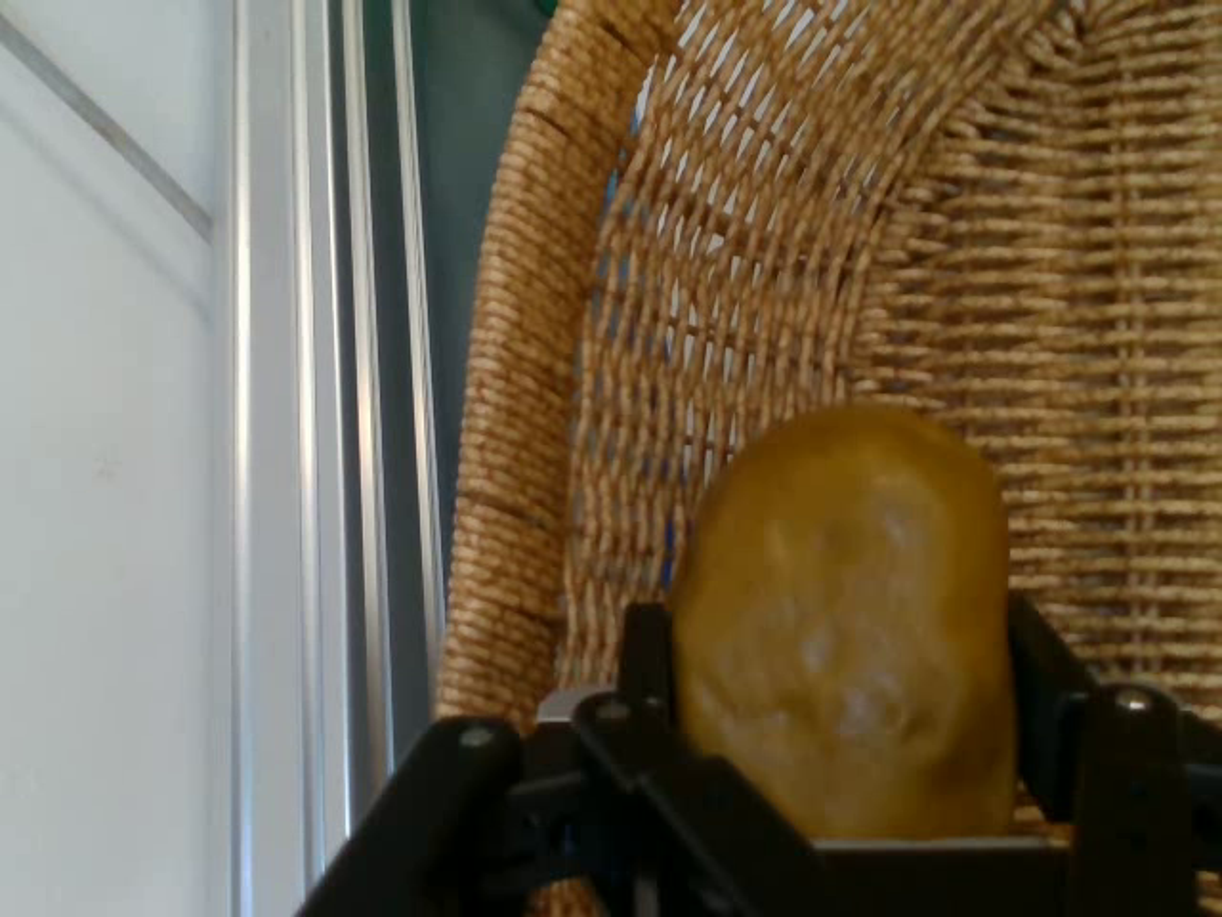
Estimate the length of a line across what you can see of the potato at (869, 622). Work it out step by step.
Real size ≈ 4.7 cm
Opposite edges: (673, 630), (1007, 617)
Size in pixels = √((1007 - 673)² + (630 - 617)²) = 334 px
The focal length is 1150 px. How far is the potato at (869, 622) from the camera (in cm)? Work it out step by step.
Depth = focal length · real size / size in pixels = 1150 · 4.7 / 334 = 16.2 cm
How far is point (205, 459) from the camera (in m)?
0.409
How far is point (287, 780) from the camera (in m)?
0.342
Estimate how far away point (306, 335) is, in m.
0.382
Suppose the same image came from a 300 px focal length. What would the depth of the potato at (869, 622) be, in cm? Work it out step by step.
Depth = focal length · real size / size in pixels = 300 · 4.7 / 334 = 4.2 cm
